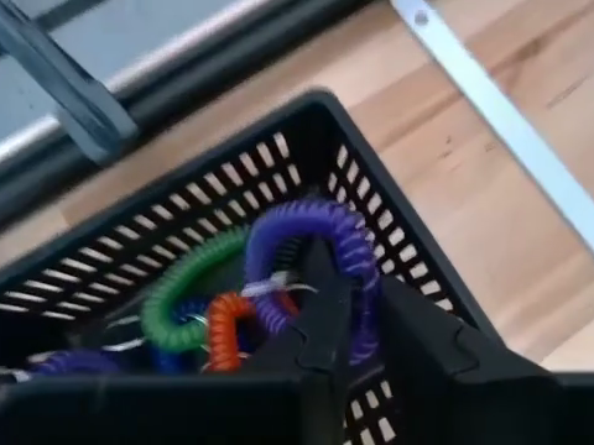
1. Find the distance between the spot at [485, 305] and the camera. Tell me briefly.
Depth: 0.170 m.
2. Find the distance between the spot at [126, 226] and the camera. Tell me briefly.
Depth: 0.150 m.
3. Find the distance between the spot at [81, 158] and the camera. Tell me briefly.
Depth: 0.193 m.
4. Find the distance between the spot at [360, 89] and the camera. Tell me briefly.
Depth: 0.199 m.
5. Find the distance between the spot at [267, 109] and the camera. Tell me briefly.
Depth: 0.202 m.
